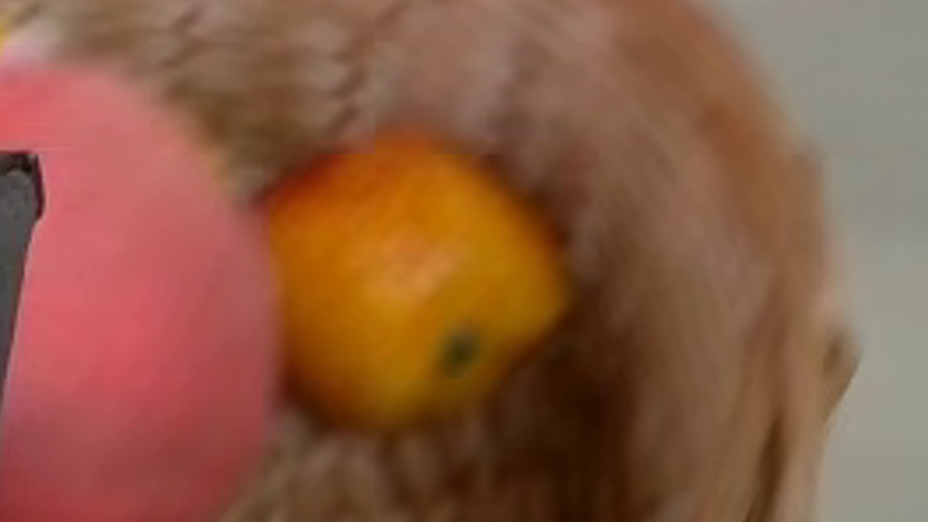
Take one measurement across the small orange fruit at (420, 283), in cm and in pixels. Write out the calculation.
Real span ≈ 4.8 cm
Edges: (400, 138), (440, 419)
Span in the image = √((440 − 400)² + (419 − 138)²) = 284 px
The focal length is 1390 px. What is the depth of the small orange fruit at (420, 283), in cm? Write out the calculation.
Depth = focal length × real span / span in the image = 1390 × 4.8 / 284 = 23.5 cm
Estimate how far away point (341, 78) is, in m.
0.26
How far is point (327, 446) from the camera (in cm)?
24.0
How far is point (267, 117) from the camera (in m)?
0.27
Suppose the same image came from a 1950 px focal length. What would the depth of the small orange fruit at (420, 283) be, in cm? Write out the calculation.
Depth = focal length × real span / span in the image = 1950 × 4.8 / 284 = 33.0 cm
